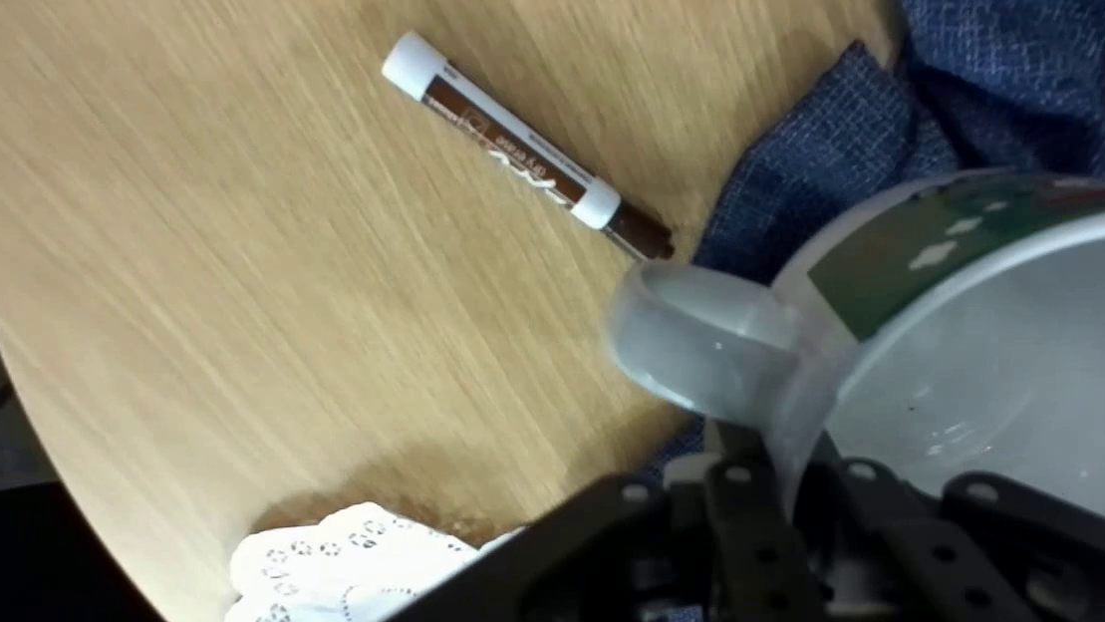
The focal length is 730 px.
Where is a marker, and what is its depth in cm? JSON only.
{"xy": [418, 68], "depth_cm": 23.9}
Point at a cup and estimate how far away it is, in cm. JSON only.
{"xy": [998, 327], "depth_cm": 19.8}
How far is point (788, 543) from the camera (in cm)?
10.0
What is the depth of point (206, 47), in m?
0.25
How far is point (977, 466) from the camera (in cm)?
21.3
